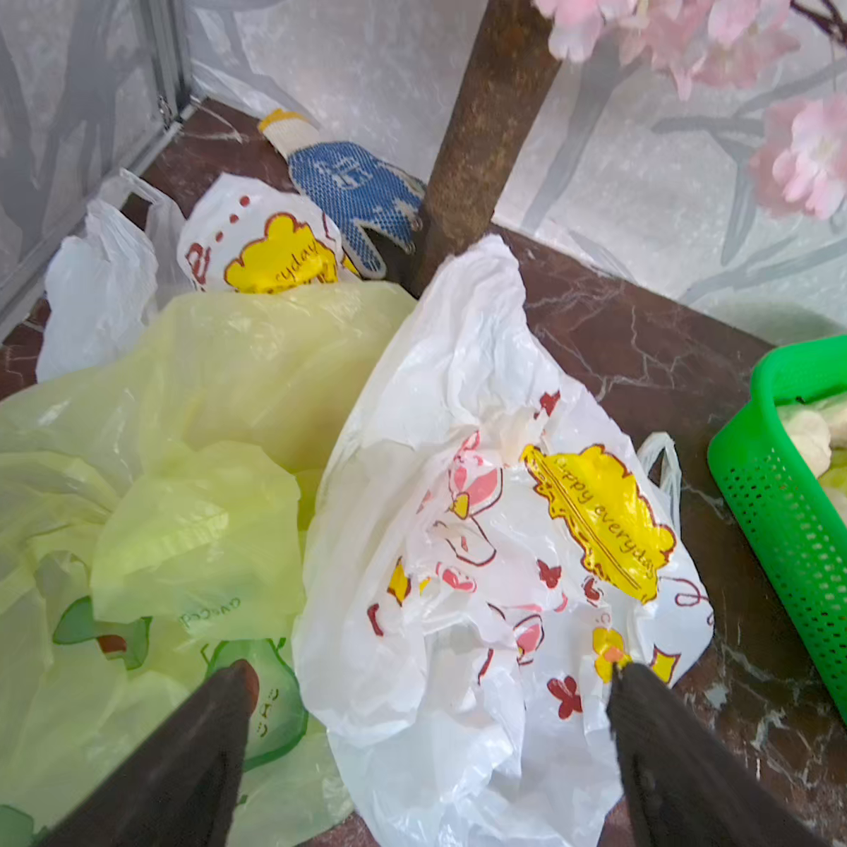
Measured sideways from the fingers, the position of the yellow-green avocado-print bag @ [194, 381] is 10.3 cm to the left.
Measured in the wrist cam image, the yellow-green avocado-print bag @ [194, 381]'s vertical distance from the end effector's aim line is 0.9 cm up.
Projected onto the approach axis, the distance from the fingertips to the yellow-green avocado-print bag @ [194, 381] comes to 13.0 cm.
